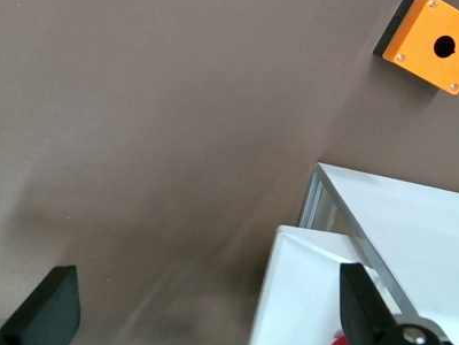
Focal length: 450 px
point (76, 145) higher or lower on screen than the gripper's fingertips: higher
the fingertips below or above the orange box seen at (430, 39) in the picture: below
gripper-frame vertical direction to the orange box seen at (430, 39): up
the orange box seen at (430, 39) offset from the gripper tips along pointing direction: 27.5 centimetres
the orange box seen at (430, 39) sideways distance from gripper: right by 20.0 centimetres
